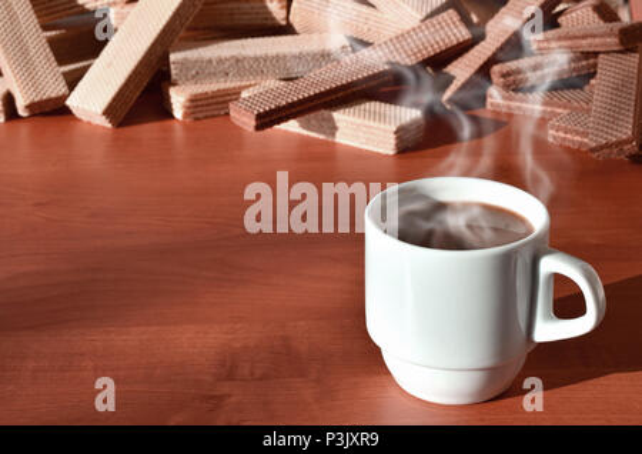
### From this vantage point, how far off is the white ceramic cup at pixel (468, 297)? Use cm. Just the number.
49.8

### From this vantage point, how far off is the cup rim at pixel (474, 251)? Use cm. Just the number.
48.9

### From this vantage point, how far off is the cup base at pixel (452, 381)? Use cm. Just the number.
51.8

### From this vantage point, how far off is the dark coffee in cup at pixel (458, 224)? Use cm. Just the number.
53.0

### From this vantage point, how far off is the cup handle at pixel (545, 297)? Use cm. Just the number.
51.2

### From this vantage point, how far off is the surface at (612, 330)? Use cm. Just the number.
58.3

